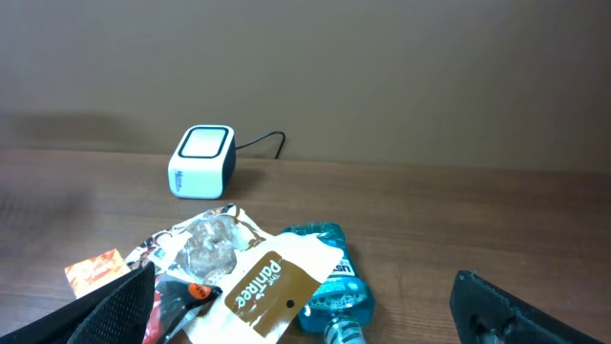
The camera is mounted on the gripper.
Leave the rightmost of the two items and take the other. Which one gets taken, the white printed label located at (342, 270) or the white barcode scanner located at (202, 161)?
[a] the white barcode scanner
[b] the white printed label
[a]
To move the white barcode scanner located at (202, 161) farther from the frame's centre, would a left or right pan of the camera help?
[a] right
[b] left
[a]
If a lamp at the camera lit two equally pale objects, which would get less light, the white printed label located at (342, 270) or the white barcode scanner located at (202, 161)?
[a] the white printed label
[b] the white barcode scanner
[b]
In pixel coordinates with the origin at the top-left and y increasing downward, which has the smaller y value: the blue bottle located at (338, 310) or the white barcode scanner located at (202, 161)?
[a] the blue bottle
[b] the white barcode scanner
[b]
